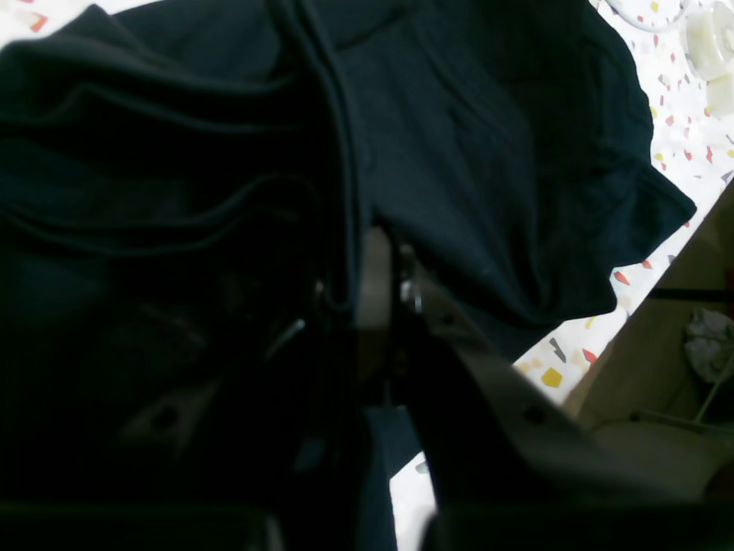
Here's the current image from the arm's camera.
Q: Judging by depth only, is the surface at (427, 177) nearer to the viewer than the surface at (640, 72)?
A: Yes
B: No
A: A
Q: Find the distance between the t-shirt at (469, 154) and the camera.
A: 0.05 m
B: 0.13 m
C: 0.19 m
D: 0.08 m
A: C
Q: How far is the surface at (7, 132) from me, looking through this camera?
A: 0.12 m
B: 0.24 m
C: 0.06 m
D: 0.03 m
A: A
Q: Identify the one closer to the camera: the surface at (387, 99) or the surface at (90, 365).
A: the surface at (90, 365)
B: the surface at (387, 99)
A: A
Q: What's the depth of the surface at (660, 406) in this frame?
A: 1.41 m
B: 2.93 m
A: A
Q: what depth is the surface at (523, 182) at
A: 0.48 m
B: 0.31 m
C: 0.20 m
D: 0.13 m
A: C
